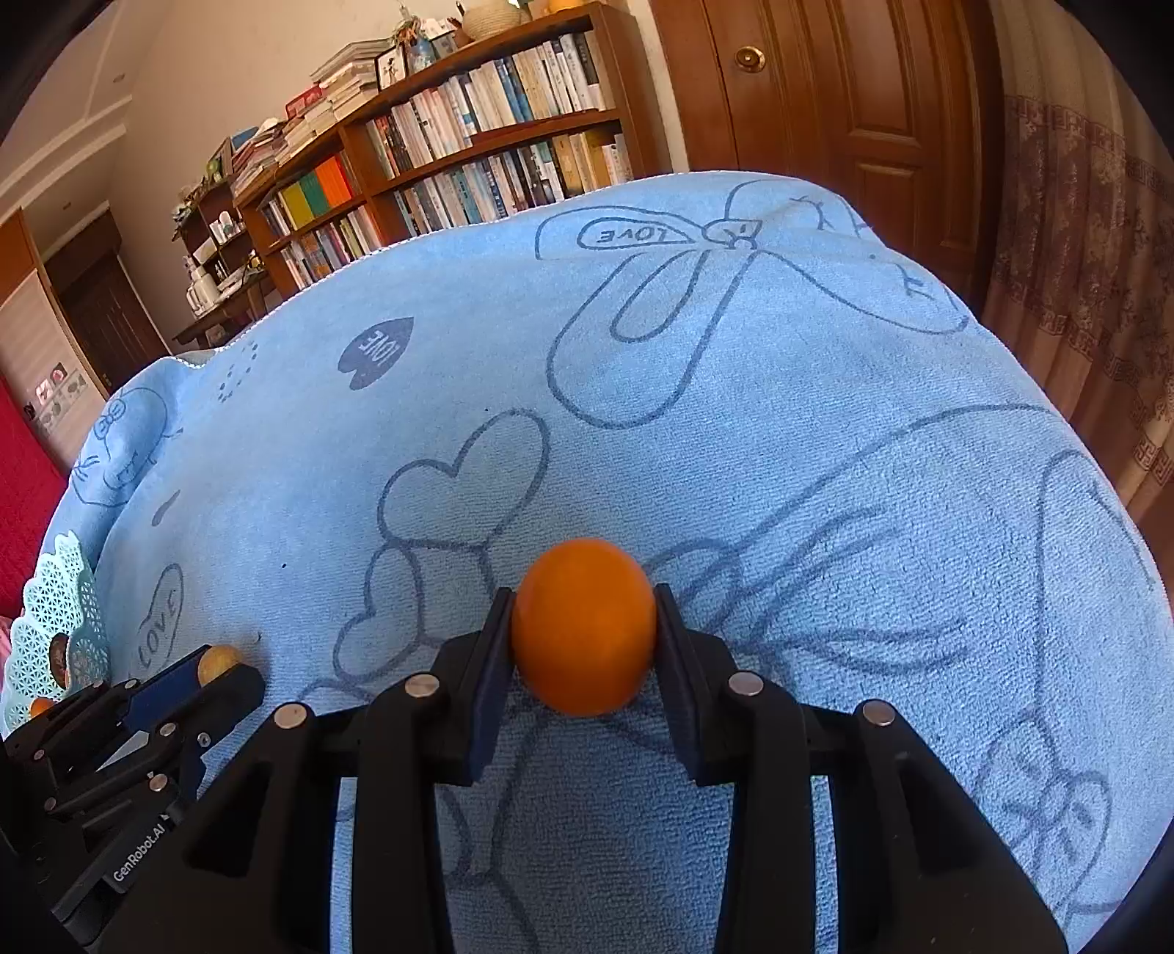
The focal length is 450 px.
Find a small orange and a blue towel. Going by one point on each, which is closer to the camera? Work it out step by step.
Small orange: pixel (585, 607), depth ≈ 9.6 cm
Blue towel: pixel (703, 372), depth ≈ 17.5 cm
Compare the depths: 9.6 < 17.5
Closer: small orange
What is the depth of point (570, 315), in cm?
22.9
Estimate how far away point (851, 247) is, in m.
0.217
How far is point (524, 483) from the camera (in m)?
0.162
